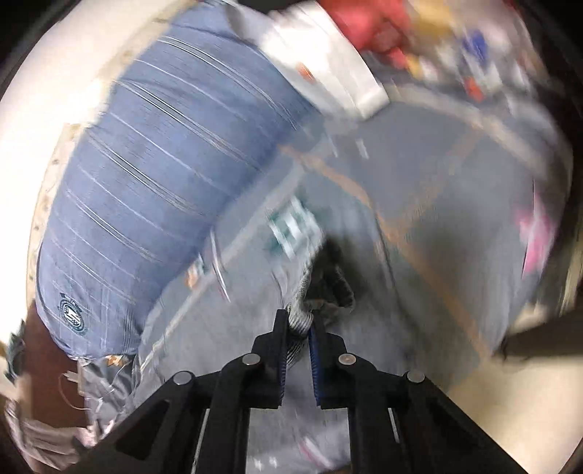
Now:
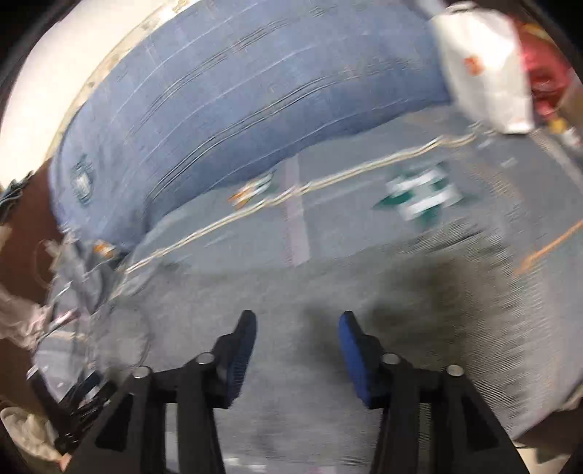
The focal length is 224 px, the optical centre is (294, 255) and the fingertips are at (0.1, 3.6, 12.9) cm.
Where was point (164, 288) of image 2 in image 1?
[170, 369]
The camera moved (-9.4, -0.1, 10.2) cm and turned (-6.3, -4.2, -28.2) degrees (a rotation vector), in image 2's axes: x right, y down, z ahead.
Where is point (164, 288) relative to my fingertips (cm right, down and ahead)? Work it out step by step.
In image 1: (170, 369)
Lens distortion: too large to triangulate
Estimated depth ≈ 28.3 cm
Right of the camera ≈ -18.8 cm
Down from the camera ≈ 4.8 cm
Offset = (right, down, depth) − fingertips = (-18.8, 4.8, 28.3) − (0.1, 3.6, 12.9) = (-18.9, 1.2, 15.4) cm
Between the fingers? no
